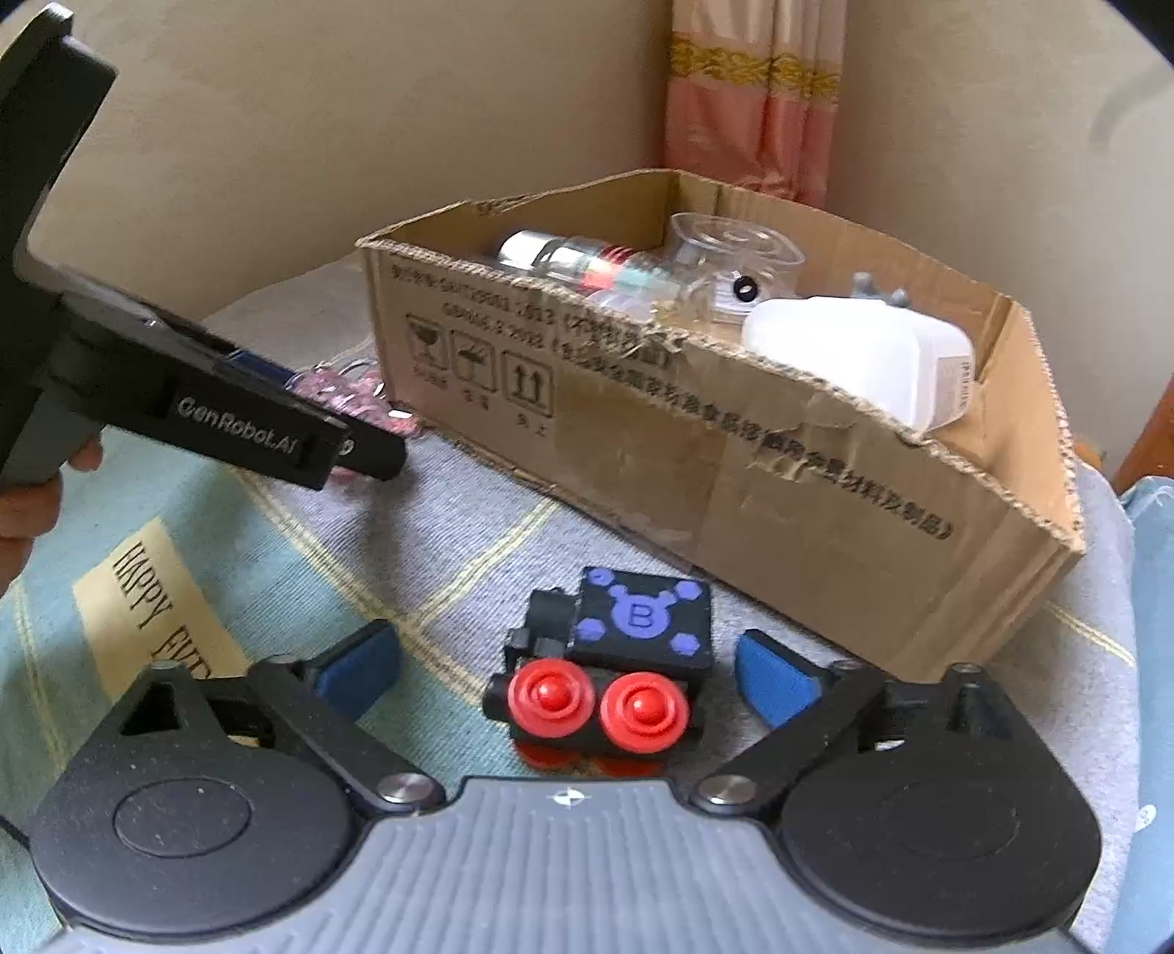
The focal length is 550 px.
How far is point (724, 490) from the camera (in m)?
0.143
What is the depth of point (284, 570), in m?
0.168
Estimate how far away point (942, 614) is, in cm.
11.6
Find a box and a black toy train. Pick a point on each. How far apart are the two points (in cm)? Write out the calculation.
Box: pixel (915, 558), depth ≈ 11.4 cm
Black toy train: pixel (605, 674), depth ≈ 12.2 cm
Offset across the image ≈ 8.1 cm
Depth offset = 12.2 − 11.4 = 0.8 cm
Straight-line distance = √(offset across the image² + depth offset²) = √(8.1² + 0.8²) = 8.1 cm
